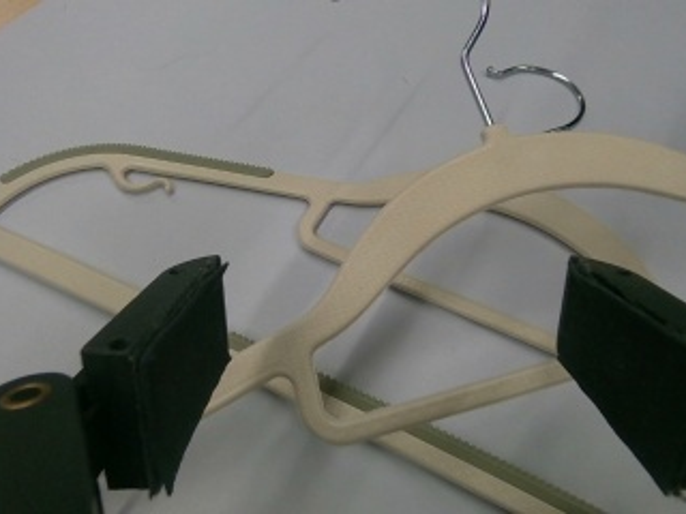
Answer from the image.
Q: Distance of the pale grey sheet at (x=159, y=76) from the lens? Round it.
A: 24 cm.
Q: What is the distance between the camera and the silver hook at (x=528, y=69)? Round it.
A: 24 cm.
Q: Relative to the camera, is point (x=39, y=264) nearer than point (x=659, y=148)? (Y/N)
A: N.
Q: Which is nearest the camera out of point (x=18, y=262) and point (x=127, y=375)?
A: Point (x=127, y=375).
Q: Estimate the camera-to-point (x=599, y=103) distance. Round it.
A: 23 cm.
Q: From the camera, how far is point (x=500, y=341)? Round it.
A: 17 cm.
